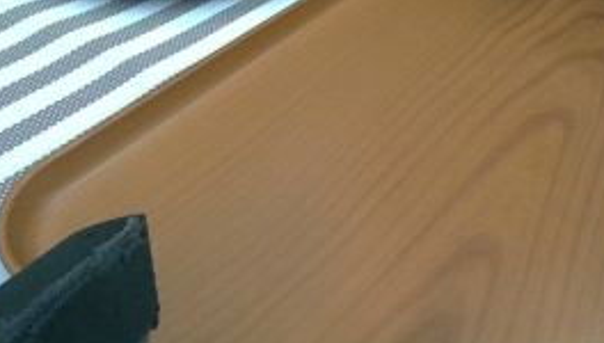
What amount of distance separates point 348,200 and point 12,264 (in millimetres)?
112

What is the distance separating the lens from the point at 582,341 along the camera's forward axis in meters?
0.158

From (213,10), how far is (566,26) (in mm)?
209

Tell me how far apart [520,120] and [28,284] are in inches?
8.69

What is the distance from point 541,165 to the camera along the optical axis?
21.3 centimetres

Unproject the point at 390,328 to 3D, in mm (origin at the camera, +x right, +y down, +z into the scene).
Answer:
(29, 51, 158)

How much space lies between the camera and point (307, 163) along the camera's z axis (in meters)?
0.204

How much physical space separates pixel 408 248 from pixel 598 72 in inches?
6.82

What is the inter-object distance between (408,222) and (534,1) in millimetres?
208

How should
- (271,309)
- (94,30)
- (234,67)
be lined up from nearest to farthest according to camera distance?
(271,309)
(234,67)
(94,30)

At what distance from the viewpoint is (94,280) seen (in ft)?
0.239

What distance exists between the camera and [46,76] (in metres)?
0.235

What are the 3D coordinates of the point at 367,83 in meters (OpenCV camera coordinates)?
(0.032, -0.042, 0.242)

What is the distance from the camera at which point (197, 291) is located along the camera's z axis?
164 millimetres

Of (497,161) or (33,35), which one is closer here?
(497,161)

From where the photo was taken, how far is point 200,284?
6.51 inches

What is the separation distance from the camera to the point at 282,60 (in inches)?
9.75

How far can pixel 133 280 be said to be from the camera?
83 millimetres

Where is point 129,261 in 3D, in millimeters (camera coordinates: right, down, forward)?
(-27, 15, 81)

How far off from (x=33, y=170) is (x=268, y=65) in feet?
0.368

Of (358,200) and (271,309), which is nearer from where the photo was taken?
(271,309)

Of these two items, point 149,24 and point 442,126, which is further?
point 149,24

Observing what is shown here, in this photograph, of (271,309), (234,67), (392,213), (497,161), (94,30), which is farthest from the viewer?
(94,30)
